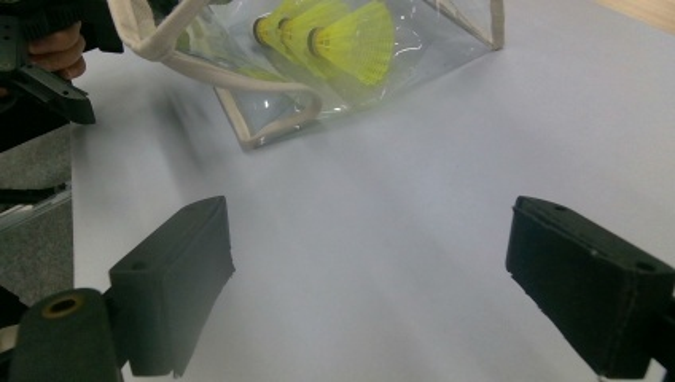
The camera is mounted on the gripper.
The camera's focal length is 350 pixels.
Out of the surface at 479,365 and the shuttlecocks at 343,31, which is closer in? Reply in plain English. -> Comparing the surface at 479,365 with the shuttlecocks at 343,31, the nearer to the camera is the surface at 479,365.
